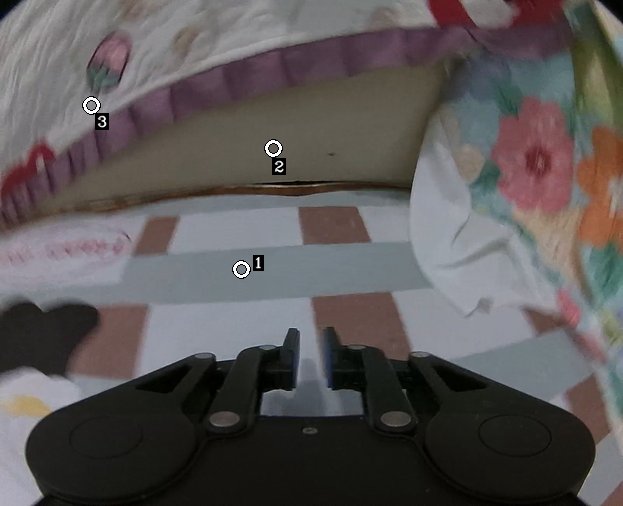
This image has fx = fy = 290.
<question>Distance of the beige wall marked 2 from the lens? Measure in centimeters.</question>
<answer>31.7</answer>
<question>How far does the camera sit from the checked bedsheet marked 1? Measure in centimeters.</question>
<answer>25.4</answer>
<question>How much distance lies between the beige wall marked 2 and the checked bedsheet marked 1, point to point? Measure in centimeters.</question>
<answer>15.6</answer>
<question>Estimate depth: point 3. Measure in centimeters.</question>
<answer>23.0</answer>
